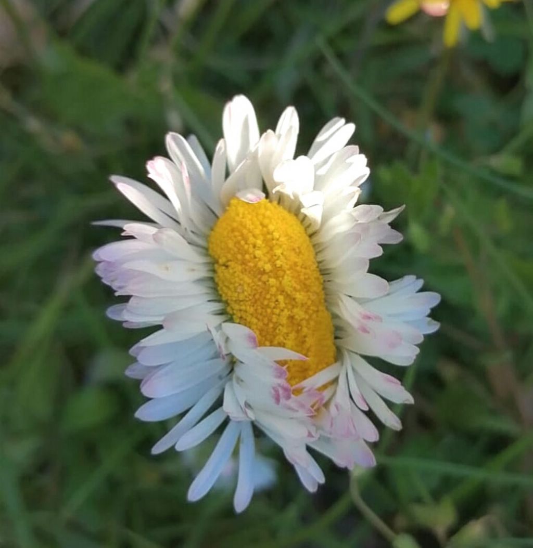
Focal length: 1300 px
What would a ruler say the elongated yellow disc florets at (273, 283) is, lengthwise, in centimetres? 1.5 cm
How wide is the daisy flower at (262, 299) where the fingers would close on it, in centimetres? 2.3 cm
gripper aperture needed for the elongated yellow disc florets at (273, 283), in centimetres? 0.8 cm
